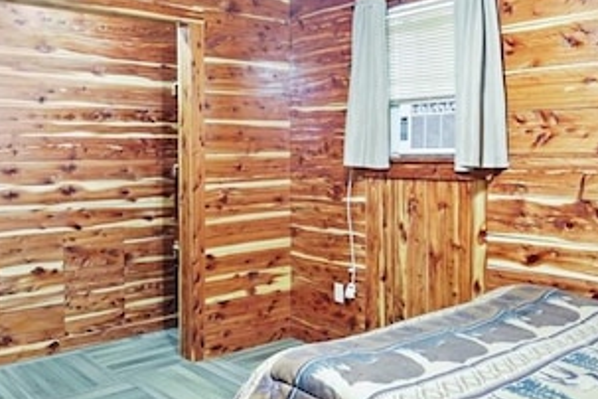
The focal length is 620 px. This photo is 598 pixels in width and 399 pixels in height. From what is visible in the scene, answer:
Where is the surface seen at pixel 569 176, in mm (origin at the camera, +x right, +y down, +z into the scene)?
(1239, -99, 2925)

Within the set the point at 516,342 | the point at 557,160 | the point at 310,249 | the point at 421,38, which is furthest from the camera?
the point at 310,249

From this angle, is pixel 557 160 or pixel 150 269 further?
pixel 150 269

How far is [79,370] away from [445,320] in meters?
2.50

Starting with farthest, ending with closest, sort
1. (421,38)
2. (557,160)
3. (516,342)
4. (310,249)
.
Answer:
(310,249)
(421,38)
(557,160)
(516,342)

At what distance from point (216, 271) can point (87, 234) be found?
3.35 feet

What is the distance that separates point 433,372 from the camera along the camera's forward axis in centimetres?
171

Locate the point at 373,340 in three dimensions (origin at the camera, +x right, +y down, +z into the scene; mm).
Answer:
(241, 463, 2006)

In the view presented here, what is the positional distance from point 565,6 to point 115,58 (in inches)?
114

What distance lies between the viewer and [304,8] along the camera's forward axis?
420cm

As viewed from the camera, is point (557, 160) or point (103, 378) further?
point (103, 378)

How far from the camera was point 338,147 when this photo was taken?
13.1 ft

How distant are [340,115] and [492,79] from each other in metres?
1.12

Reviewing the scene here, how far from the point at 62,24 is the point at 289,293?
239cm

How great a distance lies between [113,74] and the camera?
434cm

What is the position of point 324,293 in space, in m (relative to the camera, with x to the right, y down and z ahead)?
(0.16, 0.63, 4.13)

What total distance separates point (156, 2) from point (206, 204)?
1.24 m

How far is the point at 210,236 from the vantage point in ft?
12.9

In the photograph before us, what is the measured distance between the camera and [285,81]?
169 inches

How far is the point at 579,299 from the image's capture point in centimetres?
271

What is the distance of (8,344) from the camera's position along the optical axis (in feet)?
12.8

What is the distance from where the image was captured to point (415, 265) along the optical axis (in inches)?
141

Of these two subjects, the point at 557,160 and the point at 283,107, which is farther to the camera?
the point at 283,107
